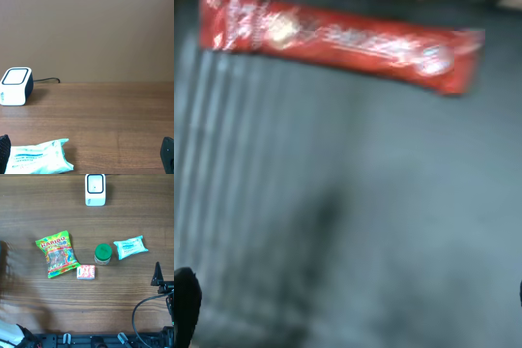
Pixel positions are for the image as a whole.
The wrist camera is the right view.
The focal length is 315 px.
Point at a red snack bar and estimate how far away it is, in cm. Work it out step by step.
Position in the image: (341, 44)
Edges: (200, 24), (475, 64)
Span in pixels = √((475 - 200)² + (64 - 24)²) = 278 px
Physical span ≈ 16.3 cm
Distance = focal length × physical span / span in pixels = 315 × 16.3 / 278 = 18.5 cm
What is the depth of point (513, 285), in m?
0.19
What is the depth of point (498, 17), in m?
0.17
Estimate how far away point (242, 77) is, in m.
0.20
